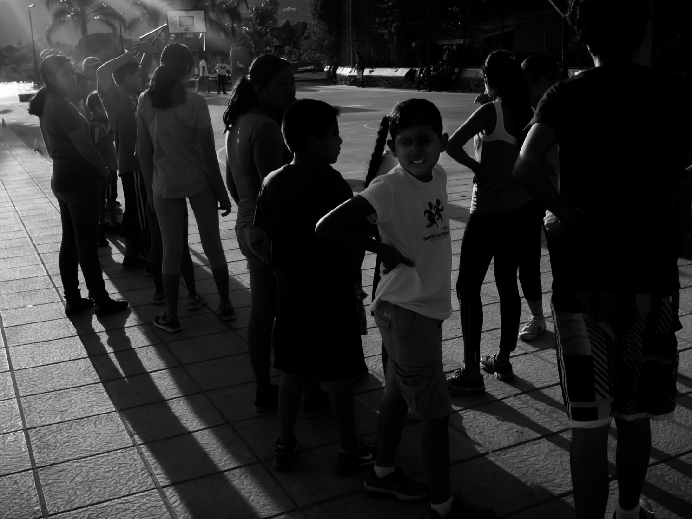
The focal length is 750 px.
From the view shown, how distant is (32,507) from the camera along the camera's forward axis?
2.99 m

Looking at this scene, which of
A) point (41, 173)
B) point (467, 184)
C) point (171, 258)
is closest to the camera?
point (171, 258)

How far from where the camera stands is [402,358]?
2.60 meters

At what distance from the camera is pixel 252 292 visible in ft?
12.1

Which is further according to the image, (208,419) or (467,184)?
(467,184)

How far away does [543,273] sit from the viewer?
19.7 feet

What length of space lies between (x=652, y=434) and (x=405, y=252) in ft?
5.33

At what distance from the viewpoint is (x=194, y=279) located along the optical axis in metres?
5.57

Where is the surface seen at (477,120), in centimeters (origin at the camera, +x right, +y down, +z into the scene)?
(66, -70, 377)

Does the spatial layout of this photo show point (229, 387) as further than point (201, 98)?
No

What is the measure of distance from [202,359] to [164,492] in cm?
151

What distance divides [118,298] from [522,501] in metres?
3.97

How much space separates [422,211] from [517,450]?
1304 millimetres

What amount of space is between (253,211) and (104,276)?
3.32 metres

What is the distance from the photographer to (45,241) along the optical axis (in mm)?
7861

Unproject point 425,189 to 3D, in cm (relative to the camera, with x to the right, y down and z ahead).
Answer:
(28, -25, 261)

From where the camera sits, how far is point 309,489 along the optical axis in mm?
3042

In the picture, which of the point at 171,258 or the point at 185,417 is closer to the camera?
the point at 185,417

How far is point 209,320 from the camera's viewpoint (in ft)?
17.1

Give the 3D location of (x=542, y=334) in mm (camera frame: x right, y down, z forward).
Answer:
(1220, 465, 4642)

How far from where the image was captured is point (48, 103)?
5.04 metres

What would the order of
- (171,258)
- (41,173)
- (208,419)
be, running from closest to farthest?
(208,419) < (171,258) < (41,173)

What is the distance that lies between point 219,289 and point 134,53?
239 centimetres
